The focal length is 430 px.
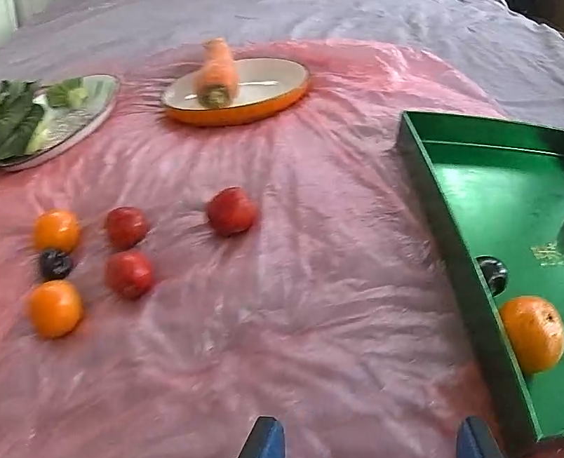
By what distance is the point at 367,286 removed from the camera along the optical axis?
0.26 metres

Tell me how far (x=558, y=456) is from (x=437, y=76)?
1.454ft

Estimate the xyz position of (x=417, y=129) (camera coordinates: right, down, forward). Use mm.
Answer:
(118, -94, 374)

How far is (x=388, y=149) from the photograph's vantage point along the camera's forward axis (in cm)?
36.6

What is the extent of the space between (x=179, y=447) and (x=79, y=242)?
19.6cm

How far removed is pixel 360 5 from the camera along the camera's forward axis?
814mm

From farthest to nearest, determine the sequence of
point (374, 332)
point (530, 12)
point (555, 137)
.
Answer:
point (530, 12)
point (555, 137)
point (374, 332)

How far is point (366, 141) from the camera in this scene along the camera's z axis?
37.6cm

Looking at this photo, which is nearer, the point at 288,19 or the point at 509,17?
the point at 288,19

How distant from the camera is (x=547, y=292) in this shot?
9.84 inches

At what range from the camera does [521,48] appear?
69.2cm

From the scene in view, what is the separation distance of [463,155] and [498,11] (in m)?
0.88

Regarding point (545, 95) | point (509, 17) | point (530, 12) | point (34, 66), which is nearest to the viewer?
point (545, 95)

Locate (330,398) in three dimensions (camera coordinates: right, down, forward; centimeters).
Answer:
(2.3, 8.5, 20.4)

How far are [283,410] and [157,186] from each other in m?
0.23

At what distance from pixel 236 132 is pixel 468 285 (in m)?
0.27

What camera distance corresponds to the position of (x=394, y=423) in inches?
7.52

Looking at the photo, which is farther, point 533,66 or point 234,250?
point 533,66

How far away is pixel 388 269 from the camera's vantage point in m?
0.27

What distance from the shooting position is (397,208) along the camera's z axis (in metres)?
0.31

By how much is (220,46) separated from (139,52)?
0.17 m

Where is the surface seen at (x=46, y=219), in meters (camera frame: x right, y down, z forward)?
(-0.188, -0.016, 0.307)

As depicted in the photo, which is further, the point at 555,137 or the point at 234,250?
the point at 555,137
